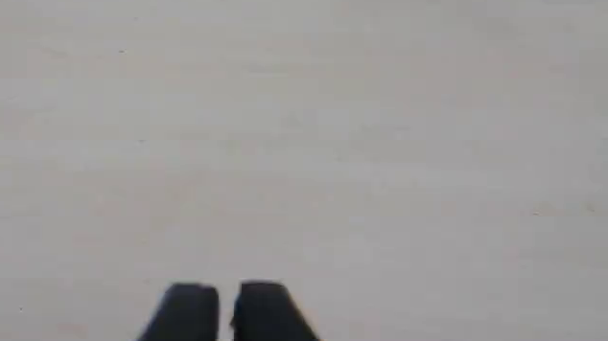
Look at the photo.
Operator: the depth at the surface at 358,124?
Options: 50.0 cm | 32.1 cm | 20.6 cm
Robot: 50.0 cm
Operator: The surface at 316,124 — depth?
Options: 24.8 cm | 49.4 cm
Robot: 49.4 cm
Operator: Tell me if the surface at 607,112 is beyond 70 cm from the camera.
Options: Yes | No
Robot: No
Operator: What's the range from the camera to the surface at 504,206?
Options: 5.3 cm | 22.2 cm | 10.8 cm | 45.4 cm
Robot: 45.4 cm
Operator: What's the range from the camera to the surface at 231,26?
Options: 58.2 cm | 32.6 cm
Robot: 58.2 cm
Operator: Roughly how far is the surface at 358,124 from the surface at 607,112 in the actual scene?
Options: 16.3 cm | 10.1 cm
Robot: 16.3 cm
